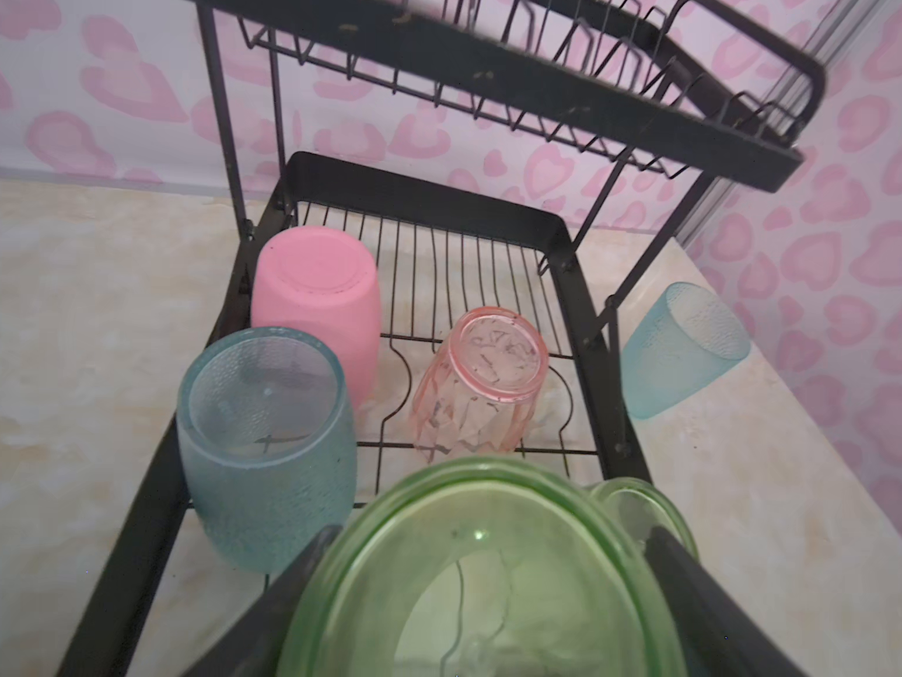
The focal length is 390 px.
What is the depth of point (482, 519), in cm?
7.2
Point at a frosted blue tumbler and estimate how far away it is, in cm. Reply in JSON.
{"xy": [690, 339], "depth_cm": 29.9}
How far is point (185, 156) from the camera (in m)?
0.394
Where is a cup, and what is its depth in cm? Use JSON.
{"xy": [484, 379], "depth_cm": 22.0}
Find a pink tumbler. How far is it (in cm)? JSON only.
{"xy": [317, 293], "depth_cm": 19.9}
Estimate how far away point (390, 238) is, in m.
0.424
